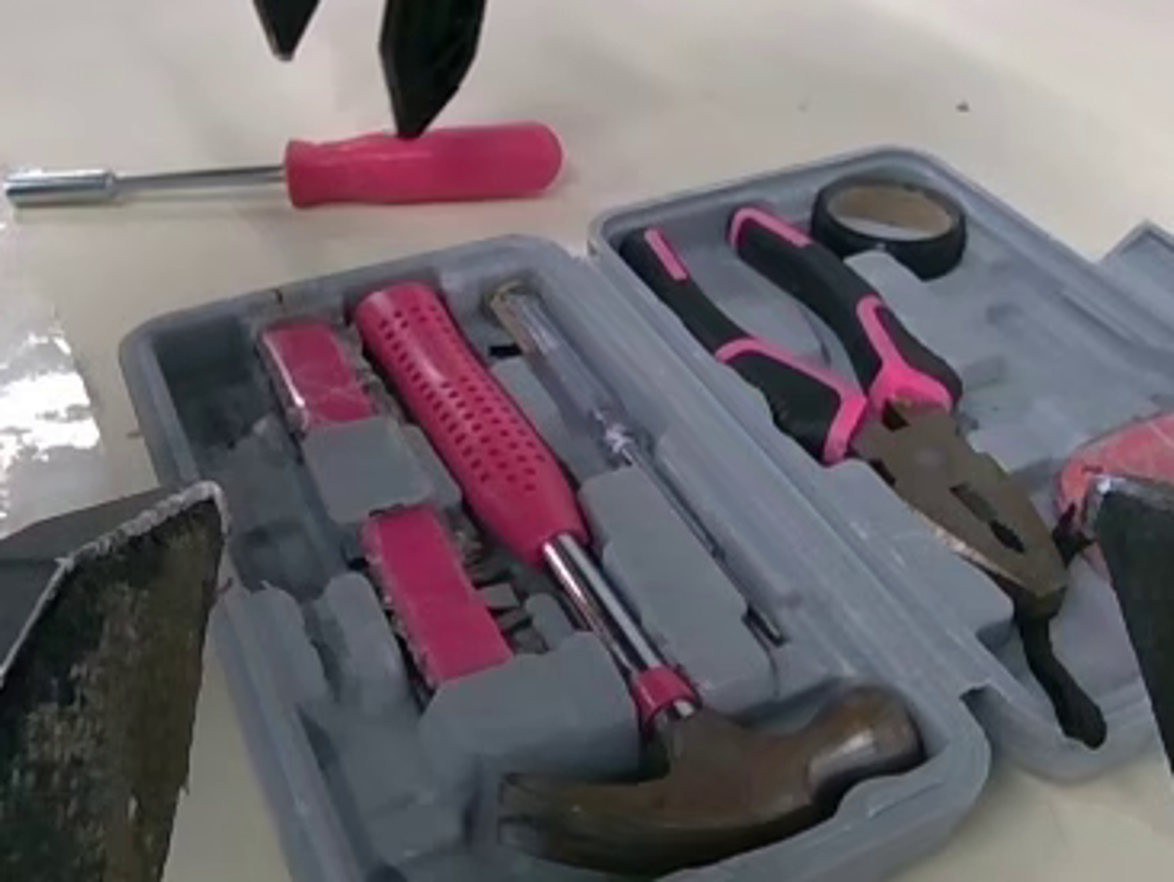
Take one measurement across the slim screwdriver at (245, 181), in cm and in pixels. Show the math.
True span ≈ 17.9 cm
Opposite edges: (11, 199), (561, 157)
Span in the image = √((561 − 11)² + (199 − 157)²) = 552 px
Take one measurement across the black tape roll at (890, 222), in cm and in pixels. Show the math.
True span ≈ 4.3 cm
Opposite edges: (815, 204), (964, 241)
Span in the image = √((964 − 815)² + (241 − 204)²) = 154 px
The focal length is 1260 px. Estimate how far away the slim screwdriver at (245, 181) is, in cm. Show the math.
Depth = focal length × true span ÷ span in the image = 1260 × 17.9 ÷ 552 = 40.9 cm
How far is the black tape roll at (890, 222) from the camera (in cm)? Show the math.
Depth = focal length × true span ÷ span in the image = 1260 × 4.3 ÷ 154 = 35.2 cm
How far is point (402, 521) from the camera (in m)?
0.263
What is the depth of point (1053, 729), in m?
0.222
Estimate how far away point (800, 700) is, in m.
0.234
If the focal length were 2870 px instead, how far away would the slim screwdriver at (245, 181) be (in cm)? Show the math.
Depth = focal length × true span ÷ span in the image = 2870 × 17.9 ÷ 552 = 93.1 cm
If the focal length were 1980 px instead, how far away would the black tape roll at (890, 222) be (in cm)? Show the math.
Depth = focal length × true span ÷ span in the image = 1980 × 4.3 ÷ 154 = 55.3 cm
